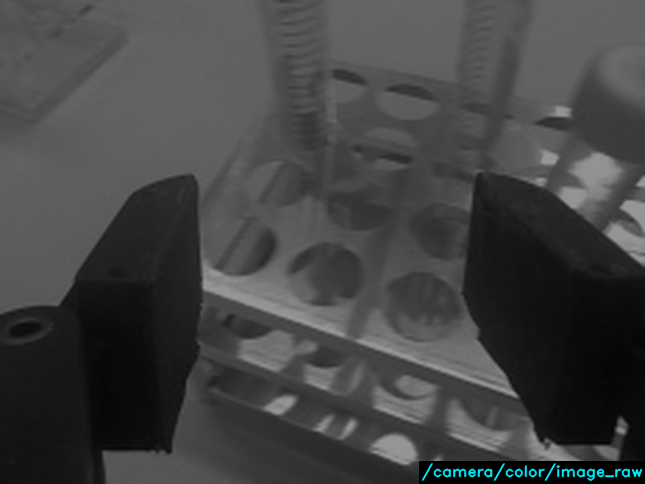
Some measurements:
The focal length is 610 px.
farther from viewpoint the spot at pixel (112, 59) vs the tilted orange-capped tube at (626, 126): spot at pixel (112, 59)
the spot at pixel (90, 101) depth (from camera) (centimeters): 30.8
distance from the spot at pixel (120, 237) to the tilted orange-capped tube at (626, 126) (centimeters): 8.4
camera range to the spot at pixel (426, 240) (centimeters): 15.2
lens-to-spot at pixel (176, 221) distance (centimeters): 8.9
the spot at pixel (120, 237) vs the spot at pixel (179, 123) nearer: spot at pixel (120, 237)
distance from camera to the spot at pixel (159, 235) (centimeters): 8.4
